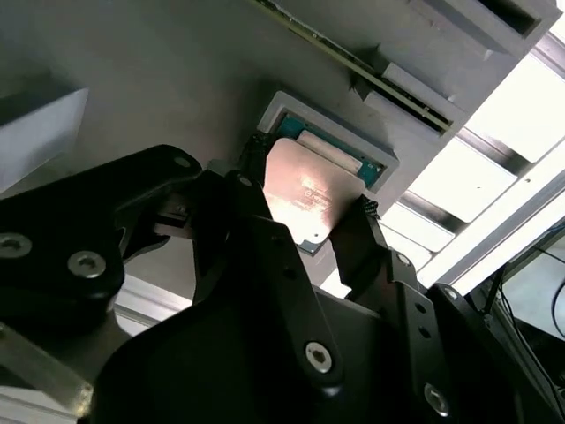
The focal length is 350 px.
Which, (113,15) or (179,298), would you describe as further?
(179,298)

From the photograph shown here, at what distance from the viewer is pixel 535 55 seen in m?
0.135

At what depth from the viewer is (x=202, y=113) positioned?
146 millimetres

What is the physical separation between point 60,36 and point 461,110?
150mm

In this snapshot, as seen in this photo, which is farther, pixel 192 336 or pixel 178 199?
pixel 178 199

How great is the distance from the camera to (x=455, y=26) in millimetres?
123

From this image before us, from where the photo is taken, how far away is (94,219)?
0.242 feet

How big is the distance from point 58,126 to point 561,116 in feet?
0.687

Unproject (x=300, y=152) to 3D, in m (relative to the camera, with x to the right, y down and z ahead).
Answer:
(0.008, -0.022, 0.136)

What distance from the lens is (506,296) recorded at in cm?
117.8

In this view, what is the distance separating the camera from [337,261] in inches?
5.73

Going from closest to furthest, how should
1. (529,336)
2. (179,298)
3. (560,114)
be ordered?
(560,114) → (179,298) → (529,336)

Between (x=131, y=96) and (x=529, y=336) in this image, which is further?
(x=529, y=336)

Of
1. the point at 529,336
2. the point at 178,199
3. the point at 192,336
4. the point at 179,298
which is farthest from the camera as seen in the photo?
the point at 529,336

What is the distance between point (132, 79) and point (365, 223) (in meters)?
0.109

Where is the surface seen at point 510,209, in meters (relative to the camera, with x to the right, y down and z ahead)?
(0.116, 0.000, 0.175)

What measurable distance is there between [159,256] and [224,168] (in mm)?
94

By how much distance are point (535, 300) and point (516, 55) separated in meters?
1.387

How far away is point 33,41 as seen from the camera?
0.439ft

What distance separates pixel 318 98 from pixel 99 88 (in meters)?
0.090

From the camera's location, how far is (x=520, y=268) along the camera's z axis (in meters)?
1.107

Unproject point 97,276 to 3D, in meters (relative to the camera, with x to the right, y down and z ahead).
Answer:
(-0.033, 0.012, 0.063)

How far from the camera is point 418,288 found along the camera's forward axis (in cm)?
10.9
